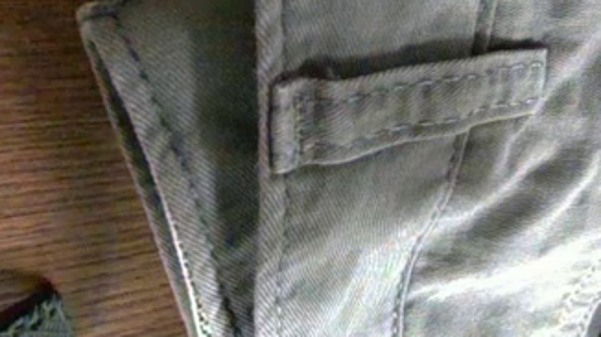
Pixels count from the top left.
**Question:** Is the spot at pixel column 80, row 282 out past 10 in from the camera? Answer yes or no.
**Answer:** no

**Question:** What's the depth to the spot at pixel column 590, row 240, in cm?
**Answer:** 12.5 cm

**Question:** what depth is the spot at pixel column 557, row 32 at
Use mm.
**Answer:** 101 mm

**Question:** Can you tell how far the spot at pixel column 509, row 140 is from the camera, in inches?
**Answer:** 4.1 in

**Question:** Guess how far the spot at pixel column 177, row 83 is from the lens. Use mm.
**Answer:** 76 mm

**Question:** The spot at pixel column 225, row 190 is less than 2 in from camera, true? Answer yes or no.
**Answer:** no

